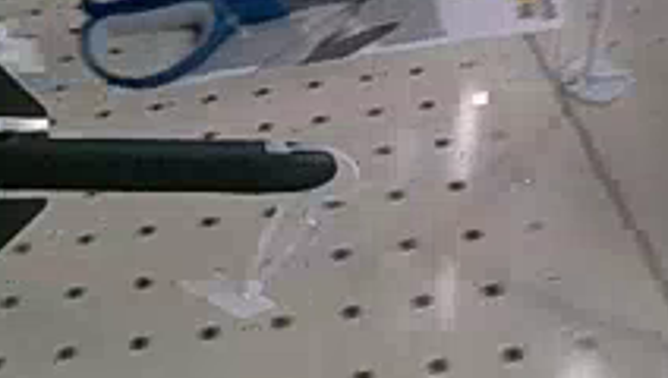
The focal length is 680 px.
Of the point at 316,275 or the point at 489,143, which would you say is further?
the point at 489,143

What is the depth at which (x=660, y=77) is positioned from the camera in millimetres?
363

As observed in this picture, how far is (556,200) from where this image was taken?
0.31 metres

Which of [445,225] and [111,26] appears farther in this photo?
[445,225]

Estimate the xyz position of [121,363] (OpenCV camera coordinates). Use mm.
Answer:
(-84, 69, 271)

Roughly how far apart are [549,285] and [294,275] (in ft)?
0.35

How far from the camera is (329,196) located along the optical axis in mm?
321

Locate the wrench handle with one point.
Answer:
(159, 168)

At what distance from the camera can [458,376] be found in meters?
0.26

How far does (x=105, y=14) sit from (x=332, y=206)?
0.13 m

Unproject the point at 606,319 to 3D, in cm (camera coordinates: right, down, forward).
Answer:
(10.7, 5.1, 27.1)

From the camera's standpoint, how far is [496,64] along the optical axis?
378 millimetres

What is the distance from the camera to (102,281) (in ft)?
0.97

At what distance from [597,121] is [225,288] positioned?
0.20 m

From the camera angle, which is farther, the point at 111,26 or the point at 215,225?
the point at 215,225

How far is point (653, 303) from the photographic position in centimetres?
27.5

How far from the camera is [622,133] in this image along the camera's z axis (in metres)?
0.34

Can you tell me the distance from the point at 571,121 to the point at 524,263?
3.70 inches
